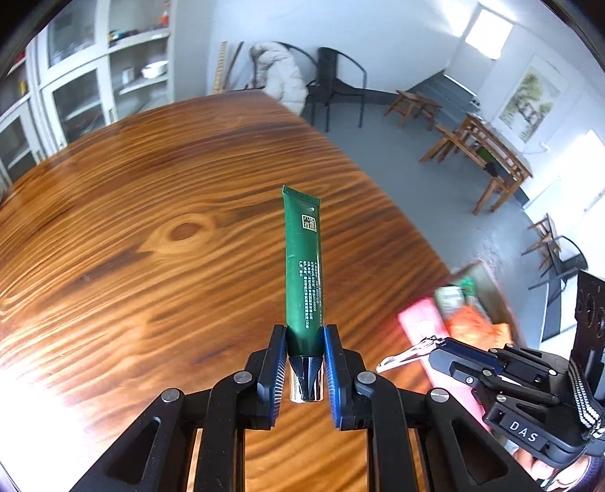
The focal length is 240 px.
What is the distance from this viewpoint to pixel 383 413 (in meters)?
0.06

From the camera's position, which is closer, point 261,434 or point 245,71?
point 261,434

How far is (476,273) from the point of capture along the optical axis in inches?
11.99

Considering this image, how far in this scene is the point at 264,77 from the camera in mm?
1398

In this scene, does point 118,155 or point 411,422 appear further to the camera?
point 118,155

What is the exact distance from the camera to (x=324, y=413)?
176 millimetres

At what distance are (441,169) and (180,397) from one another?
111.75 inches

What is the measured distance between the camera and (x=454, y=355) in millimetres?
133

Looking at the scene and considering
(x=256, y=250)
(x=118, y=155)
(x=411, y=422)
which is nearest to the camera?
(x=411, y=422)

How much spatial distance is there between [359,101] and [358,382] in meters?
3.25

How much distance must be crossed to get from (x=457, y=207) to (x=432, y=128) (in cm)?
203.8

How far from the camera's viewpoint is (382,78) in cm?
242.1

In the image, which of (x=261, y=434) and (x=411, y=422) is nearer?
(x=411, y=422)

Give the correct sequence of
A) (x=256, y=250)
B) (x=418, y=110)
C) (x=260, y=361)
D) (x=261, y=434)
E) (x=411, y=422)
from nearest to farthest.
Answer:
(x=411, y=422) < (x=260, y=361) < (x=261, y=434) < (x=256, y=250) < (x=418, y=110)

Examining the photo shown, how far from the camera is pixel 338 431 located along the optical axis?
16.7 cm

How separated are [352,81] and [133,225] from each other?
103.85 inches

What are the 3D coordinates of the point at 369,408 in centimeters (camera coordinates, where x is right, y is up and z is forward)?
(2.2, -5.2, 6.3)

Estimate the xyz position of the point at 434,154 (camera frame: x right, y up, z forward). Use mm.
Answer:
(1349, 974, 2080)

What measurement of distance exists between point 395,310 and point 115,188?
41.1 cm

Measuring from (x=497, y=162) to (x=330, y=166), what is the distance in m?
4.00

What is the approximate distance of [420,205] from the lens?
1695 mm

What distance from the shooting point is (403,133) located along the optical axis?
2491 millimetres

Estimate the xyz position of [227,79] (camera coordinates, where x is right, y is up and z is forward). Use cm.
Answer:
(-56.0, 126.9, 142.6)
